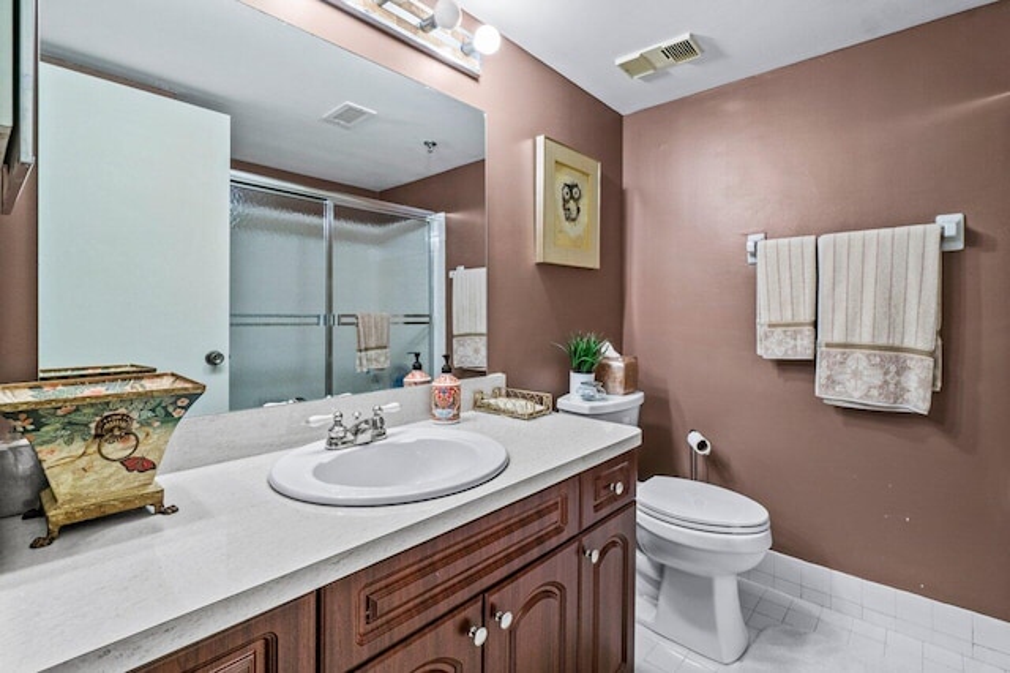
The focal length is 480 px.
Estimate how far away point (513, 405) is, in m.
1.652
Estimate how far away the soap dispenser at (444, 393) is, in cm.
148.8
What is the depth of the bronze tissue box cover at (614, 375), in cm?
210.7
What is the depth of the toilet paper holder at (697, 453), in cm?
218.8
